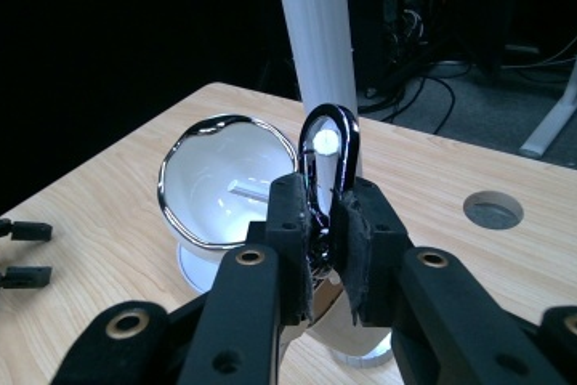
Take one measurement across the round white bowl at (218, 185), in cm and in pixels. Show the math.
Physical size ≈ 12.2 cm
Opposite edges: (175, 237), (265, 122)
Size in the image = √((265 − 175)² + (237 − 122)²) = 146 px
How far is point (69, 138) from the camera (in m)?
1.035
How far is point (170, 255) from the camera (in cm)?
37.3
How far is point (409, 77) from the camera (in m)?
1.759
